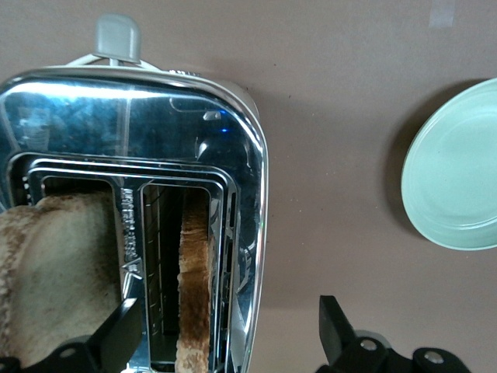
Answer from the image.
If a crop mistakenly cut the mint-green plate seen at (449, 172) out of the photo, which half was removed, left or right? right
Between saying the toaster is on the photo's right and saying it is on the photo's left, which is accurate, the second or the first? the second
